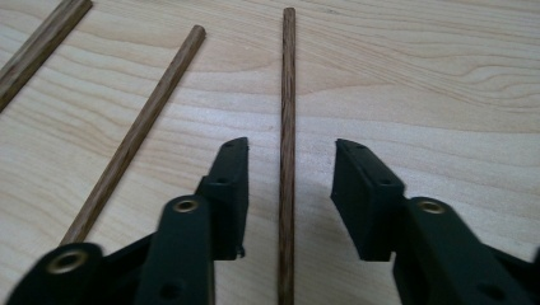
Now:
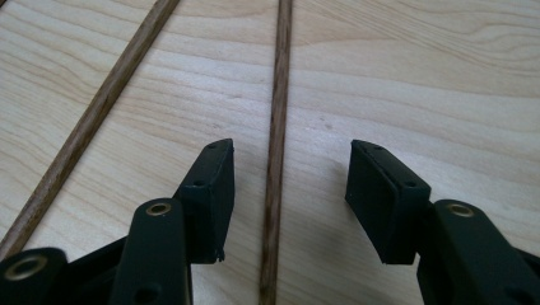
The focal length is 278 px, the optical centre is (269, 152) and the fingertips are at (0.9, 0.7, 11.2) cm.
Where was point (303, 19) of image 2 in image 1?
[306, 70]
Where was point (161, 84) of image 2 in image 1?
[177, 135]
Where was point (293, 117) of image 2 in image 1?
[301, 162]
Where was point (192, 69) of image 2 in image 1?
[206, 120]
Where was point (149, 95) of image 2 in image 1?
[166, 147]
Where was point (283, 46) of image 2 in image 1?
[288, 95]
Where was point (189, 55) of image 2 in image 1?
[202, 107]
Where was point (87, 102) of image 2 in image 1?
[109, 155]
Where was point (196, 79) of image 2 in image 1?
[210, 129]
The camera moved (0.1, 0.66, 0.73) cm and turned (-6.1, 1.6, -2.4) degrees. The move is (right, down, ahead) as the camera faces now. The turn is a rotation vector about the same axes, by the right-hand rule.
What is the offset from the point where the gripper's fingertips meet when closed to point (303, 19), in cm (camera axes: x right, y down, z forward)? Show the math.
In image 1: (306, 70)
Lens distortion: small
With the camera's turn undone = (306, 70) rotated by (6.1, -1.6, 2.4) degrees = (304, 39)
Shift in y = 39 - 19 = 20 px
Pixels from centre = 39 - 152 = -113 px
Depth = (focal length × move down - pixels from centre × move ahead) / shift = (278 × 0.66 - (-113) × 0.73) / 20 = (183.48 - (-82.49)) / 20 = 265.97 / 20 = 13.3 cm
Right of the camera = (x - centre x) × depth / focal length = (303 - 269) × 13.3 / 278 = 1.6 cm
Down from the camera = (y - centre y) × depth / focal length = (19 - 152) × 13.3 / 278 = -6.4 cm
Offset = (right, down, depth) - fingertips = (1.6, -6.4, 13.3) - (0.9, 0.7, 11.2) = (0.7, -7.1, 2.1) cm
Between the fingers? no
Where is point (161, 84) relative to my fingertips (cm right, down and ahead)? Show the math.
In image 1: (177, 135)
Lens distortion: small
With the camera's turn undone = (177, 135) rotated by (6.1, -1.6, 2.4) degrees = (168, 101)
Shift in y = 101 - 84 = 17 px
Pixels from centre = 101 - 152 = -51 px
Depth = (focal length × move down - pixels from centre × move ahead) / shift = (278 × 0.66 - (-51) × 0.73) / 17 = (183.48 - (-37.23)) / 17 = 220.71 / 17 = 13.0 cm
Right of the camera = (x - centre x) × depth / focal length = (161 - 269) × 13.0 / 278 = -5.1 cm
Down from the camera = (y - centre y) × depth / focal length = (84 - 152) × 13.0 / 278 = -3.2 cm
Offset = (right, down, depth) - fingertips = (-5.1, -3.2, 13.0) - (0.9, 0.7, 11.2) = (-6.0, -3.9, 1.8) cm
Between the fingers? no
